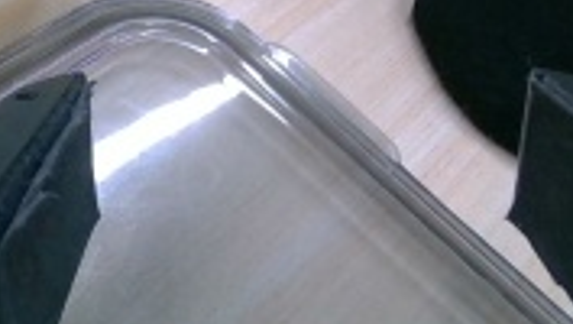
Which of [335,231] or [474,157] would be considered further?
[474,157]

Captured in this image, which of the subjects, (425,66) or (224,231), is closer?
(224,231)

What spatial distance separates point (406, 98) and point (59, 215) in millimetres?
123

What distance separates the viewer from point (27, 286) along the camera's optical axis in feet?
0.251

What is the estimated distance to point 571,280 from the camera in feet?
0.310

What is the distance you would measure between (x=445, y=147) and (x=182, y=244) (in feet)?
0.249

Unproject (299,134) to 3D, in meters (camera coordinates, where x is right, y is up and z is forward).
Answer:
(0.003, 0.007, 0.173)

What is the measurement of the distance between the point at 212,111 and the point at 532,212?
8.6 cm

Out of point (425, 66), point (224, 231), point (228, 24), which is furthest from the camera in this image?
point (425, 66)

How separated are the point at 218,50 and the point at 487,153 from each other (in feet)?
0.250

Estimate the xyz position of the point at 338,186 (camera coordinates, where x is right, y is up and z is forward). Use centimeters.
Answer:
(1.2, -0.5, 17.0)

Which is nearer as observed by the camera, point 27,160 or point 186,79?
point 27,160

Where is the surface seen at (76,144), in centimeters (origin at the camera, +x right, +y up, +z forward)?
(-2.8, 0.2, 9.3)

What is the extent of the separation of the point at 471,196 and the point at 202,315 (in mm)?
77

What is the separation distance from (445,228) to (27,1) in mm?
115

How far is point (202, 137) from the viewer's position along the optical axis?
0.539ft

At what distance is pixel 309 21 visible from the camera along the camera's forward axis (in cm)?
19.4

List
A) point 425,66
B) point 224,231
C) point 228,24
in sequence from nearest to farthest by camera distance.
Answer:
point 224,231, point 228,24, point 425,66

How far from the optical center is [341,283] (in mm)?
159

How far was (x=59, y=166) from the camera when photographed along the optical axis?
86 mm

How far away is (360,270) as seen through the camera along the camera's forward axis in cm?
16.2

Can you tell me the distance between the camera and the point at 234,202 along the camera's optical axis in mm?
160

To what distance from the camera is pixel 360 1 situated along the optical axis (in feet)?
0.665
